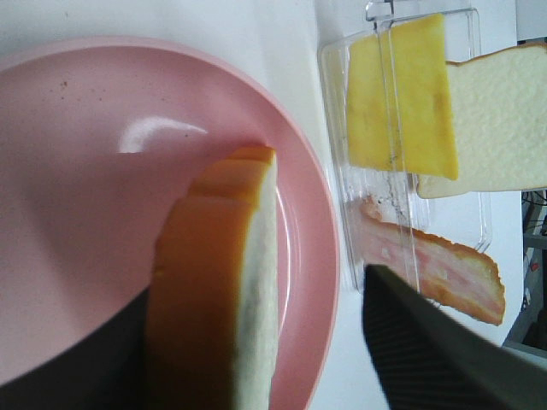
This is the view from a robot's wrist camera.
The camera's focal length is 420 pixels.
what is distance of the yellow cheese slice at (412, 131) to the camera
Around 9.0 inches
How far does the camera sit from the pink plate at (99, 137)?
Around 6.4 inches
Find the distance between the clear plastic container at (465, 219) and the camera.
Around 14.5 inches
